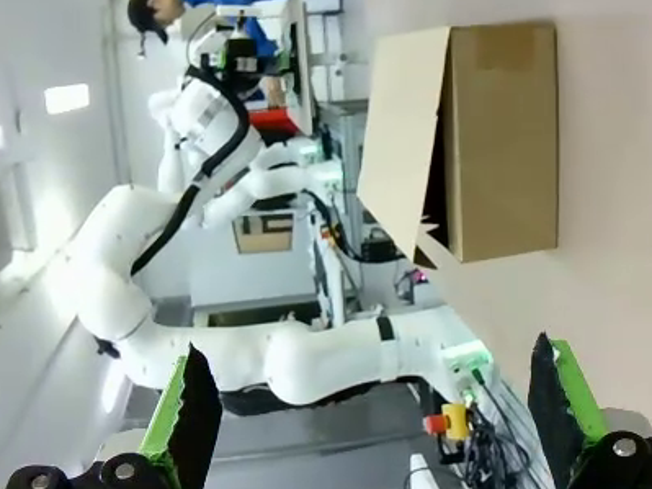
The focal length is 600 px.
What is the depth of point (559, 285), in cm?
47.7
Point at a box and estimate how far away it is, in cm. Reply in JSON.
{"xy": [461, 134], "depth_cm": 43.6}
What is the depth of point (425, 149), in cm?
45.5
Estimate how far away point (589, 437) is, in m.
0.11
